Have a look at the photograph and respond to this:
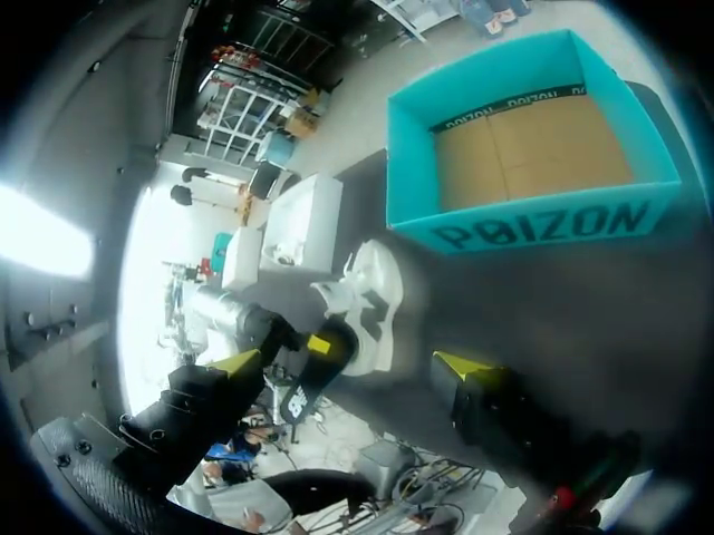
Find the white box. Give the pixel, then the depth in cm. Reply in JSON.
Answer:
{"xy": [298, 223], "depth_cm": 84.9}

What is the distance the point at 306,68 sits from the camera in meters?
3.165

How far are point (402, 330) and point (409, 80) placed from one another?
2261mm

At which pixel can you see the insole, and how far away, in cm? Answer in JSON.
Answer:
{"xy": [298, 399], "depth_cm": 38.0}

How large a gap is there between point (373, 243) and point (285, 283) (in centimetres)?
54.5

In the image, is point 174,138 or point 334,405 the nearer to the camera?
point 334,405

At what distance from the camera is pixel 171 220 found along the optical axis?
352.8 centimetres

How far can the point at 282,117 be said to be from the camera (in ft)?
11.327

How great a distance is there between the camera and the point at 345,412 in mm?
1592

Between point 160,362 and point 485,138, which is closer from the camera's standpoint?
point 485,138

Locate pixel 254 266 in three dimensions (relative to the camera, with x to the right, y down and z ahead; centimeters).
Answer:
(-53.1, -1.0, 125.1)

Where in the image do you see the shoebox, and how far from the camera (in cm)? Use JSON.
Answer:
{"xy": [547, 227], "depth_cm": 20.8}

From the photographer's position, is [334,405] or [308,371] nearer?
[308,371]

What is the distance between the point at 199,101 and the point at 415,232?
5917mm

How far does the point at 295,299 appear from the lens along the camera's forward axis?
32.71 inches

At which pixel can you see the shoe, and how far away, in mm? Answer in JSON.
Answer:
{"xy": [375, 292], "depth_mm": 456}

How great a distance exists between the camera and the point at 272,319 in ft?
1.484

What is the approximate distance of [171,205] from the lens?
3.536 metres

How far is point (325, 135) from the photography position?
2.665 metres

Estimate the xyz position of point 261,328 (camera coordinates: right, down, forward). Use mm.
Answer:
(-180, 122, 450)

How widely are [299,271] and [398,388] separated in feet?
1.601
